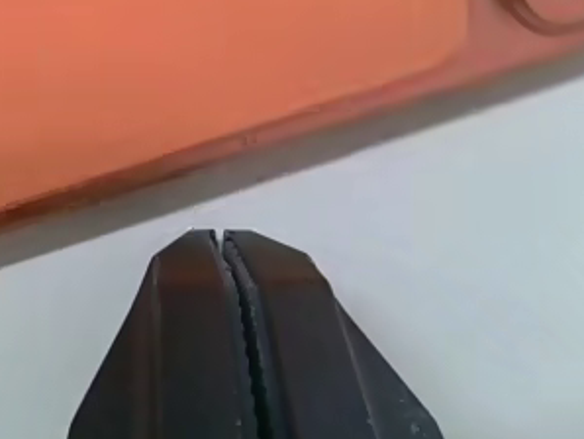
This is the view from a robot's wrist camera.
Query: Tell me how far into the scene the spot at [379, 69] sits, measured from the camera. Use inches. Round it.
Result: 4 inches
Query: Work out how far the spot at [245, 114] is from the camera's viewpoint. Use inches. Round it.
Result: 4 inches
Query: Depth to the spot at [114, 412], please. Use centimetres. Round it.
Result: 6 centimetres
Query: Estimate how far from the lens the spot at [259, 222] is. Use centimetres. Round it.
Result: 11 centimetres
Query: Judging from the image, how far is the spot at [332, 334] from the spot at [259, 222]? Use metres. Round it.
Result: 0.04 metres
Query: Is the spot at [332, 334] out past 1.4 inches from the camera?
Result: Yes
